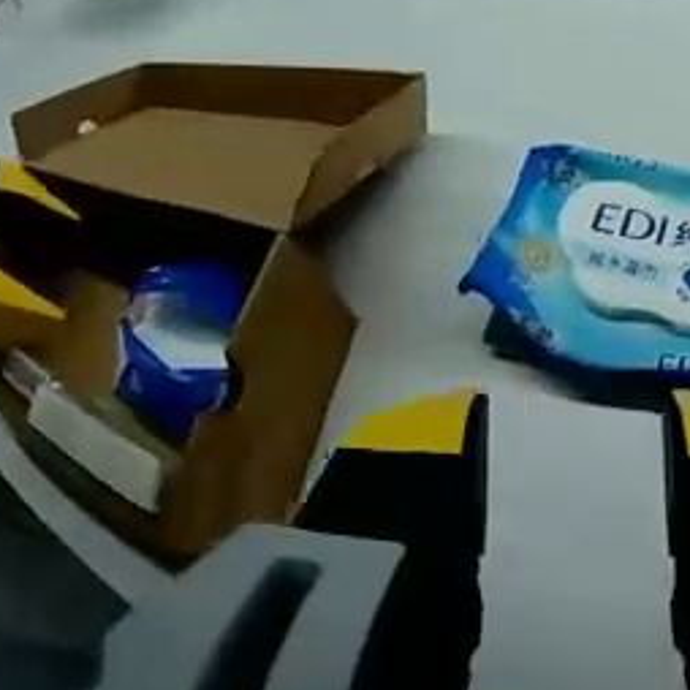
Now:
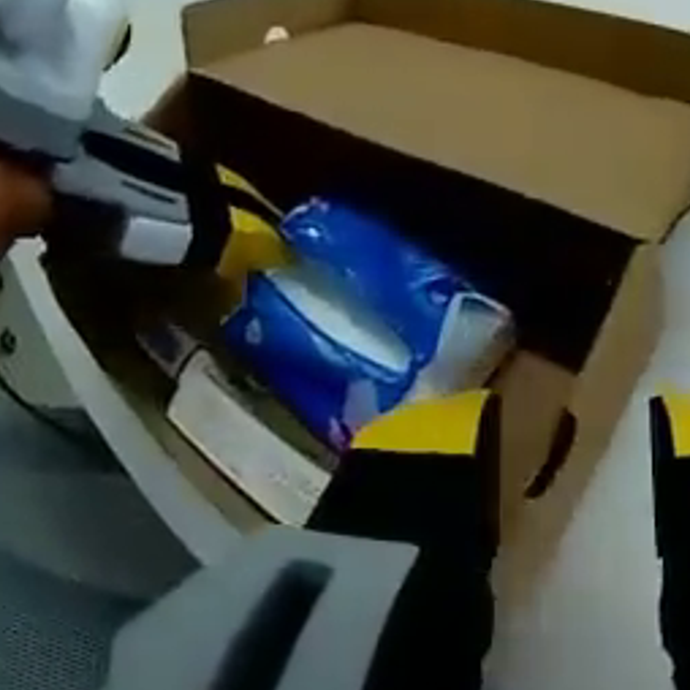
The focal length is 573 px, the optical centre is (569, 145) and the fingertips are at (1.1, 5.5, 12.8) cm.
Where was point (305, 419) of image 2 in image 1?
[141, 418]
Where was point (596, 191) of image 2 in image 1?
[260, 201]
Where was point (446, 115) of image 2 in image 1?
[185, 168]
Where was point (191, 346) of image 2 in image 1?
[46, 377]
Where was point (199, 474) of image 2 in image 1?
[71, 480]
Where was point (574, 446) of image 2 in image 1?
[246, 389]
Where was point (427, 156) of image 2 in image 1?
[164, 199]
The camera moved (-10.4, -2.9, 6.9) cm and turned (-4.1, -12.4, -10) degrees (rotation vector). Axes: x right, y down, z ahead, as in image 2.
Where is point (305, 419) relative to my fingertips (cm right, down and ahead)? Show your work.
In image 1: (141, 418)
Lens distortion: too large to triangulate
Estimated depth ≈ 21.4 cm
Right of the camera ≈ -11.7 cm
Down from the camera ≈ 12.2 cm
From the fingertips = (right, down, depth) - fingertips = (-11.7, 12.2, 21.4) - (1.1, 5.5, 12.8) = (-12.8, 6.7, 8.6) cm
Between the fingers? no
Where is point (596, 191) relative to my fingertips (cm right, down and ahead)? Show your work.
In image 1: (260, 201)
Lens distortion: too large to triangulate
Estimated depth ≈ 21.1 cm
Right of the camera = (x - centre x) · depth / focal length = (596 - 569) · 21.1 / 573 = 1.0 cm
Down from the camera = (y - centre y) · depth / focal length = (191 - 145) · 21.1 / 573 = 1.7 cm
From the fingertips = (right, down, depth) - fingertips = (1.0, 1.7, 21.1) - (1.1, 5.5, 12.8) = (-0.1, -3.8, 8.3) cm
Between the fingers? no
